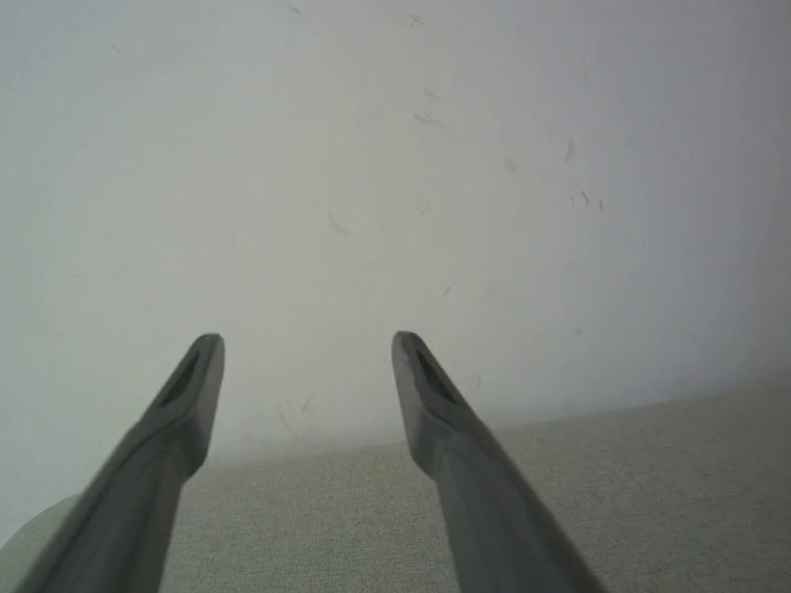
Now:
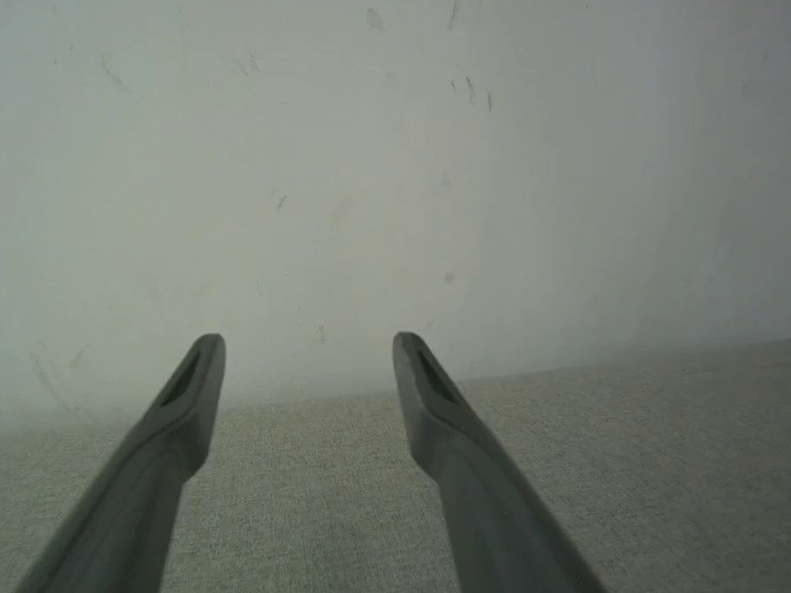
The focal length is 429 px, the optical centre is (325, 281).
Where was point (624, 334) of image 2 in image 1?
[733, 370]
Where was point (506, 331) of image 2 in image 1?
[626, 372]
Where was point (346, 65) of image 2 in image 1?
[491, 199]
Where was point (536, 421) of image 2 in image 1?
[655, 446]
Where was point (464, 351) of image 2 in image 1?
[591, 390]
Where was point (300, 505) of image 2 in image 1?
hidden
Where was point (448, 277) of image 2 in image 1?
[574, 334]
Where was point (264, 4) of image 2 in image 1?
[435, 170]
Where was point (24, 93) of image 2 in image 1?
[287, 242]
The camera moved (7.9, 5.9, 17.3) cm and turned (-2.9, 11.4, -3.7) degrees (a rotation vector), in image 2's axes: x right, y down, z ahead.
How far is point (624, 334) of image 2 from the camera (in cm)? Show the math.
Match in image 1: (733, 370)
Lens distortion: too large to triangulate
Depth by eye ≈ 47.1 cm
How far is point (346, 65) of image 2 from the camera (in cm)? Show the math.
Match in image 1: (491, 199)
Lens distortion: small
Without the rotation = (491, 199) rotated by (2.9, -11.4, 3.7) degrees = (405, 189)
Shift in y = 189 - 65 = 124 px
Pixels from centre = 189 - 281 = -92 px
Depth = (focal length * move down - pixels from centre * move ahead) / shift = (429 * 5.9 - (-92) * 17.3) / 124 = (2531.1 - (-1591.6)) / 124 = 4122.7 / 124 = 33.2 cm
